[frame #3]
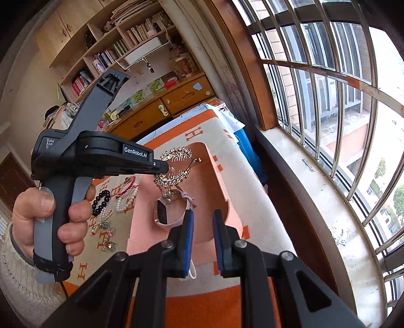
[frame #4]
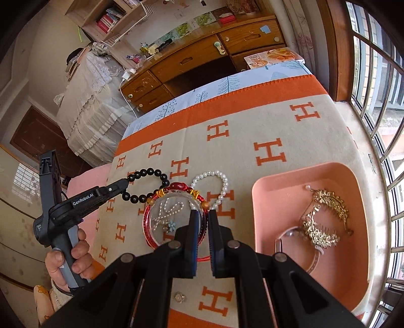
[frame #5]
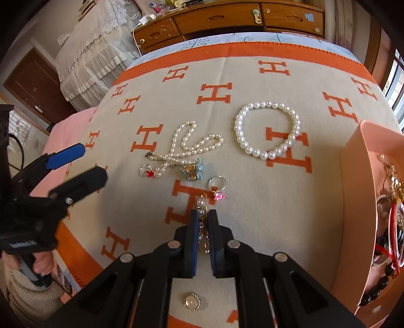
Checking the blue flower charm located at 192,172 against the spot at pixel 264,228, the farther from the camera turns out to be the blue flower charm located at 192,172.
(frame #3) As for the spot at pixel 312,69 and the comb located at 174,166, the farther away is the spot at pixel 312,69.
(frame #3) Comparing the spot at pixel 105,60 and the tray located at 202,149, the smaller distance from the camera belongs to the tray located at 202,149.
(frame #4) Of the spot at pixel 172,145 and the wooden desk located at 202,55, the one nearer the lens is the spot at pixel 172,145.
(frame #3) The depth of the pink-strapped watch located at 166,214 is 0.23 m.
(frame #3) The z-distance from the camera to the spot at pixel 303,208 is 0.57 m.
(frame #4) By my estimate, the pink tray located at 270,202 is 0.19 m from the camera.
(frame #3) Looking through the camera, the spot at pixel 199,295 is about 0.13 m away.
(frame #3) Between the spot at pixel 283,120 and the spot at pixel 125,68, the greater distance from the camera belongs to the spot at pixel 125,68.
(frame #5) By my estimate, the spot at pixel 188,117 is 0.18 m from the camera.
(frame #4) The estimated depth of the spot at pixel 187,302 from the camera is 0.18 m.
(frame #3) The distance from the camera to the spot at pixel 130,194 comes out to 0.33 m.
